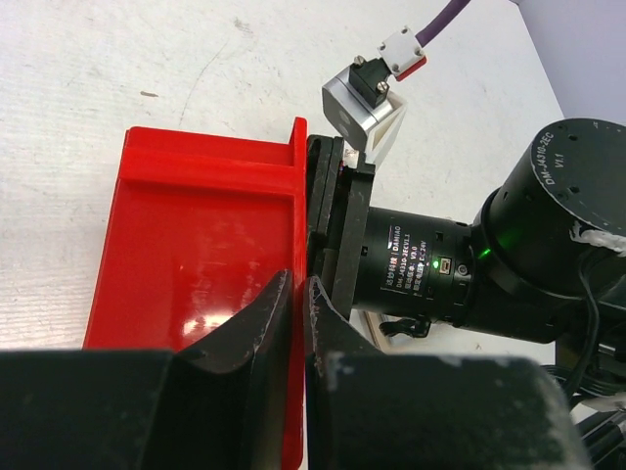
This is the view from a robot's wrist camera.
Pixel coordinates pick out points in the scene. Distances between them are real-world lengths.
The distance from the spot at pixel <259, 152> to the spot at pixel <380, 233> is 2.8 inches.
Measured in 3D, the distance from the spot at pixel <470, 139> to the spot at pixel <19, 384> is 21.4 inches.
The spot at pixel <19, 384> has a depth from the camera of 1.2 inches.
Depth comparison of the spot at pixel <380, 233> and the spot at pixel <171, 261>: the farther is the spot at pixel <380, 233>.
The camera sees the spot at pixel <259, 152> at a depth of 6.3 inches.
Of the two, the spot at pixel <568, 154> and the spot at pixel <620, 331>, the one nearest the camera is the spot at pixel <568, 154>.
